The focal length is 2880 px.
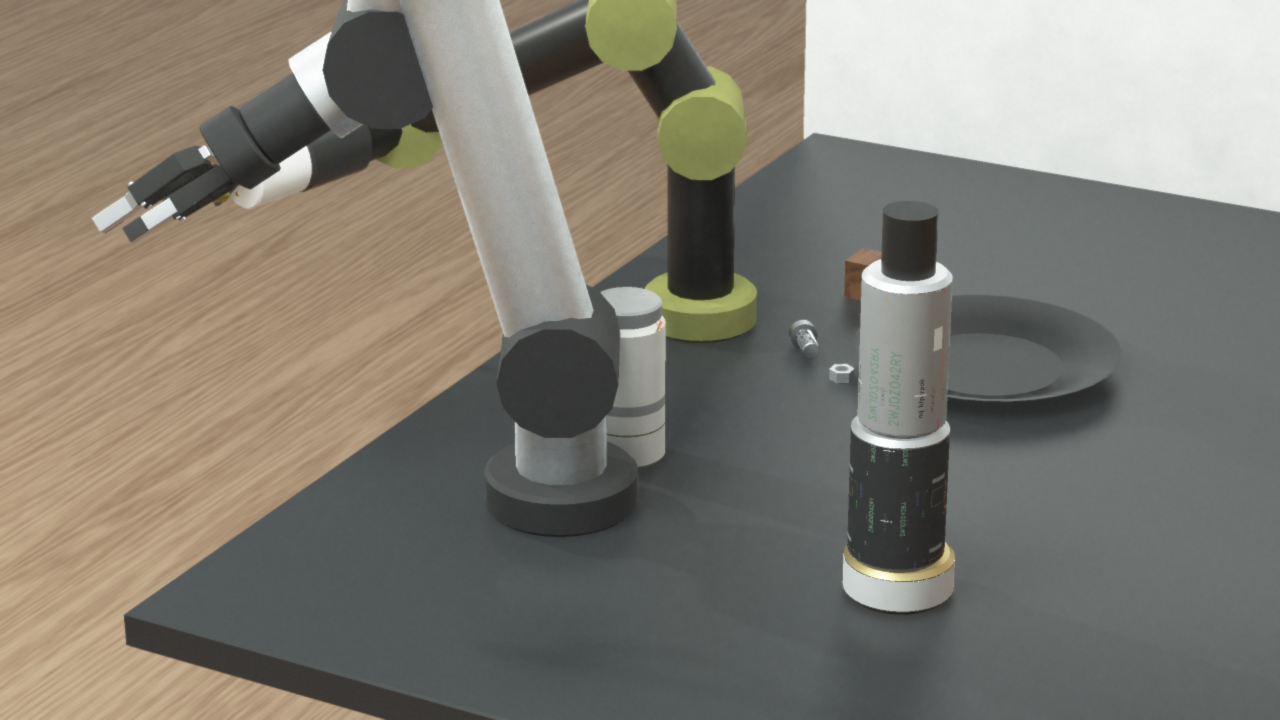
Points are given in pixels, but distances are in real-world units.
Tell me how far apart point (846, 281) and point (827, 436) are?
1.024 feet

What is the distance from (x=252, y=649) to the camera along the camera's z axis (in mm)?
2135

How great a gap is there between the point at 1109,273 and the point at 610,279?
486mm

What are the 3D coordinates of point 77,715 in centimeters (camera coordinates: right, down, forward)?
(-67.2, 42.5, 343.6)

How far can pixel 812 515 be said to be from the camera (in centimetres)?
233.1

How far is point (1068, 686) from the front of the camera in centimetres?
208.1

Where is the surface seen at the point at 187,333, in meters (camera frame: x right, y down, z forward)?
(-0.706, -0.041, 4.488)

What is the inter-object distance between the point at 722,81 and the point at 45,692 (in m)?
1.35

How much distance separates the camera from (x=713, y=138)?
2.58 metres

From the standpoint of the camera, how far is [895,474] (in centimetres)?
212.9

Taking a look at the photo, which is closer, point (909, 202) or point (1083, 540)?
point (909, 202)

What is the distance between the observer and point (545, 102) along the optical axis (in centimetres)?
550.3

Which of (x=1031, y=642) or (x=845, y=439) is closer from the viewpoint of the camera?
(x=1031, y=642)

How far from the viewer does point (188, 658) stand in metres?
2.17

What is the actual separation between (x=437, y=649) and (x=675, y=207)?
636 millimetres

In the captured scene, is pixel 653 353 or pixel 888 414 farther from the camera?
pixel 653 353

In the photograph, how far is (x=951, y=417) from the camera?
2501 mm
